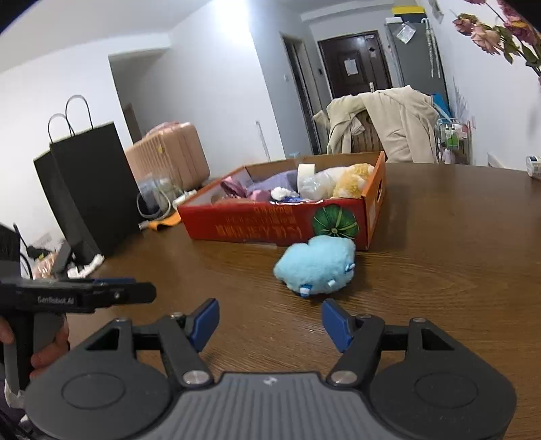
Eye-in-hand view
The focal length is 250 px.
I'm trying to tell which is farther from the camera, pixel (337, 117) or pixel (270, 146).
[A] pixel (337, 117) [B] pixel (270, 146)
B
Need the farther of pixel (226, 404) and pixel (314, 159) from the camera.
[A] pixel (226, 404) [B] pixel (314, 159)
B
What is the Euclidean distance between pixel (270, 146) and pixel (212, 157)?
[A] 55 centimetres [B] 96 centimetres
B
How far from the camera would you say pixel (212, 157) is?
[A] 687 centimetres [B] 1409 centimetres [C] 335 centimetres
C
how far between pixel (226, 404) and pixel (314, 159)
[A] 28 centimetres [B] 49 centimetres
B
